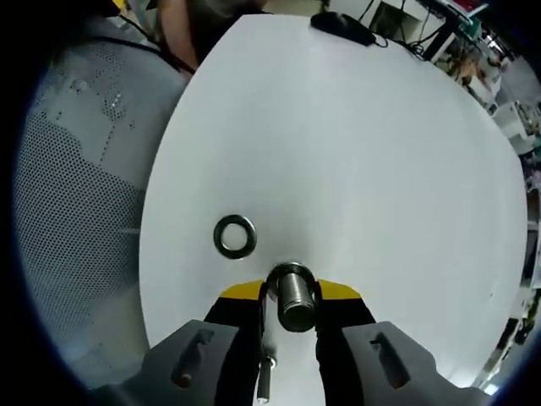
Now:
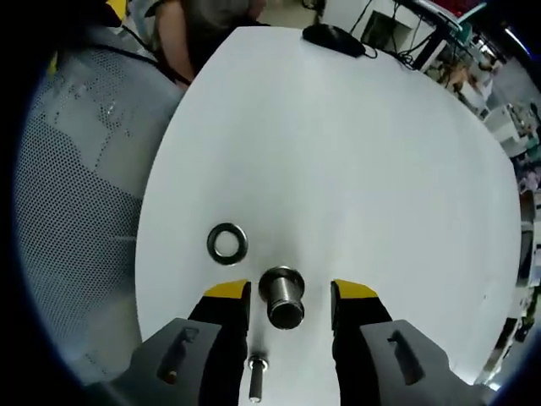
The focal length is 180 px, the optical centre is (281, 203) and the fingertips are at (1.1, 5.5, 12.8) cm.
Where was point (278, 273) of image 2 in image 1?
[288, 269]
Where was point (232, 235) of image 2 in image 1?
[240, 227]
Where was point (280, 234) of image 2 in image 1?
[287, 227]
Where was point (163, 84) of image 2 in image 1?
[167, 72]
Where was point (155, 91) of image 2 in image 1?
[158, 80]
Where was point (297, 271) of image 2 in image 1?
[307, 268]
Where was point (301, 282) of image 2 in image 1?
[311, 278]
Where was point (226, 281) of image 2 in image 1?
[243, 281]
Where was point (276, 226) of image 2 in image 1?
[284, 218]
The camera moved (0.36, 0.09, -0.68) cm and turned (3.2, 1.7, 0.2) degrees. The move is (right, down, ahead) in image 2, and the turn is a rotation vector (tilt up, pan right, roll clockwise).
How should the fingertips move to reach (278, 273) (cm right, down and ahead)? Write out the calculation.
Same point in image 1: (288, 269)
Lens distortion: small
Corrected for the turn = (288, 269) rotated by (-3.2, -1.7, -0.2) degrees = (283, 281)
Parallax in y = 281 - 273 = 8 px, too small to triangulate
Estimated depth ≈ 13.4 cm
Right of the camera ≈ -0.2 cm
Down from the camera ≈ 5.5 cm
Offset = (right, down, depth) - fingertips = (-0.2, 5.5, 13.4) - (1.1, 5.5, 12.8) = (-1.3, 0.0, 0.6) cm
Between the fingers? maybe
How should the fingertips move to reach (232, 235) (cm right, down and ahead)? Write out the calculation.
Same point in image 1: (240, 227)
Lens distortion: small
Corrected for the turn = (240, 227) rotated by (-3.2, -1.7, -0.2) degrees = (234, 238)
Parallax in y = 238 - 235 = 3 px, too small to triangulate
Estimated depth ≈ 14.9 cm
Right of the camera ≈ -4.2 cm
Down from the camera ≈ 2.7 cm
Offset = (right, down, depth) - fingertips = (-4.2, 2.7, 14.9) - (1.1, 5.5, 12.8) = (-5.3, -2.8, 2.1) cm
Between the fingers? no
